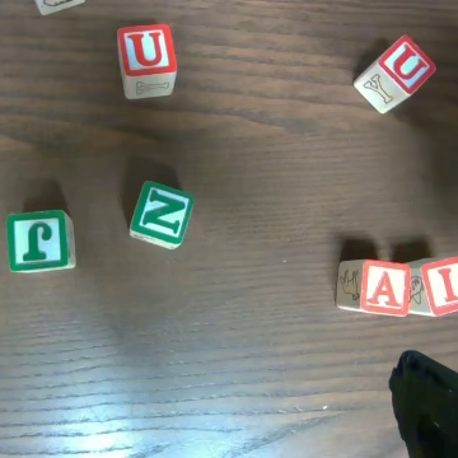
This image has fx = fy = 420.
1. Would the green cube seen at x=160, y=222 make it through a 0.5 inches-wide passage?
nope
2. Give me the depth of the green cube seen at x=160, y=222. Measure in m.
approximately 0.223 meters
